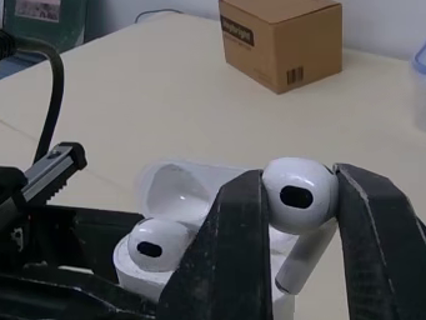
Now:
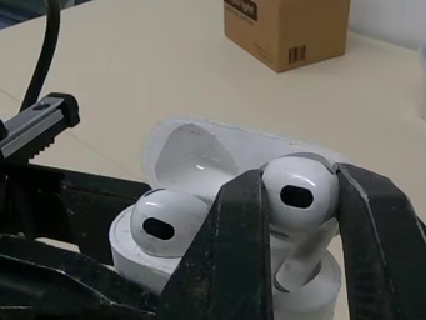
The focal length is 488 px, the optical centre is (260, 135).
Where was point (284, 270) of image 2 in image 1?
moved
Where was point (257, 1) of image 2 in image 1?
[253, 28]
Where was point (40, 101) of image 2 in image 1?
[52, 150]
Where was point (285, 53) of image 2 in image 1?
[283, 75]
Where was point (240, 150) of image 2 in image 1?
[207, 180]
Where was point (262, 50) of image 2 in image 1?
[262, 74]
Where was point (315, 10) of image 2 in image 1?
[309, 32]
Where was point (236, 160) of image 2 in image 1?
[205, 189]
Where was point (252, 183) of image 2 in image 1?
on the gripper
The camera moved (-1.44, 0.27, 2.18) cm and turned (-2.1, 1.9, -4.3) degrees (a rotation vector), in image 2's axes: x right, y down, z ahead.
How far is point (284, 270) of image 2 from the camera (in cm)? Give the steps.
Same point in image 1: it moved, so can't triangulate
Depth by eye ≈ 10.2 cm
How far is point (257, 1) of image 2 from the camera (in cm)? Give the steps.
Same point in image 1: (253, 28)
Lens distortion: small
Without the rotation = (253, 28) rotated by (2.1, -1.9, 4.3) degrees = (245, 8)
Disparity in x = 245 − 257 = -12 px
Pixels from centre = 245 − 260 = -15 px
Depth = (focal length × move right − pixels from centre × move ahead) / disparity = (488 × (-1.44) − (-15) × 2.18) / (-12) = (-702.72 − (-32.7)) / (-12) = -670.02 / (-12) = 55.8 cm
